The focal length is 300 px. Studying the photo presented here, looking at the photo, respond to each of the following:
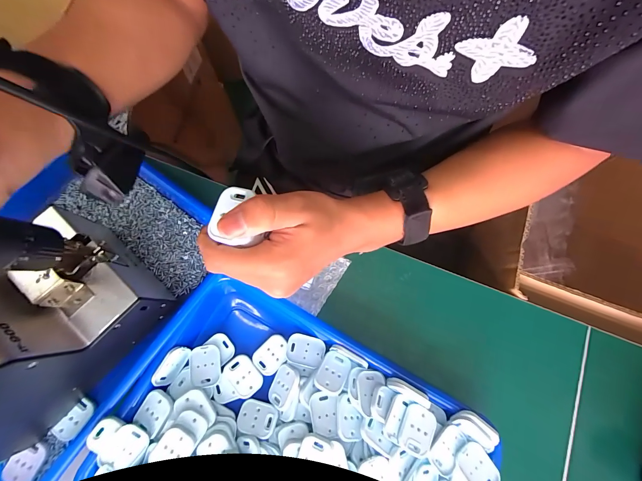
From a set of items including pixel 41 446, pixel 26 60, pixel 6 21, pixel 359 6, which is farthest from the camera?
pixel 6 21

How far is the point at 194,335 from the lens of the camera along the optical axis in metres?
0.31

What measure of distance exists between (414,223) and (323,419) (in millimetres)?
201

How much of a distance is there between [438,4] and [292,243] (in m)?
0.15

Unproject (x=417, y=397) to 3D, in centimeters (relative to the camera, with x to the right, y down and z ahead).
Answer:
(9.1, 14.8, 28.2)

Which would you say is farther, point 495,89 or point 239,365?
point 239,365

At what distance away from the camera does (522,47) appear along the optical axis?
0.518ft

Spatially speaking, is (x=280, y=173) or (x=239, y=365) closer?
(x=239, y=365)

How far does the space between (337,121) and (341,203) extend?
0.341 ft

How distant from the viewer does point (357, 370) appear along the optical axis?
0.973 feet

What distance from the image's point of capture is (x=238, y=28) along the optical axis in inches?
9.92

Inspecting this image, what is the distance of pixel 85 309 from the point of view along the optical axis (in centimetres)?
24.7

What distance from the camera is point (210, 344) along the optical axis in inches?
12.37

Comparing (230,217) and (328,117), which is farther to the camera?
(328,117)

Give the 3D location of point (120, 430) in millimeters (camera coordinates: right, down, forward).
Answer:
(-180, 170, 268)

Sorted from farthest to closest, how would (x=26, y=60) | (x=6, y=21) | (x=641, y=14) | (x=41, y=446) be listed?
1. (x=6, y=21)
2. (x=41, y=446)
3. (x=26, y=60)
4. (x=641, y=14)

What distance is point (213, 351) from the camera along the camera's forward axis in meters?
0.31

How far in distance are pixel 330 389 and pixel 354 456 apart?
5.8cm

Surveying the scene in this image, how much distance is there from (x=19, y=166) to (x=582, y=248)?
0.95 meters

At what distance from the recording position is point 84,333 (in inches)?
9.42

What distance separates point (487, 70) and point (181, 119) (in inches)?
29.02

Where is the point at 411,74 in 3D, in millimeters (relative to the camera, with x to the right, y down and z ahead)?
(60, -109, 197)

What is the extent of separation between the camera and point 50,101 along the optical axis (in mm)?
187
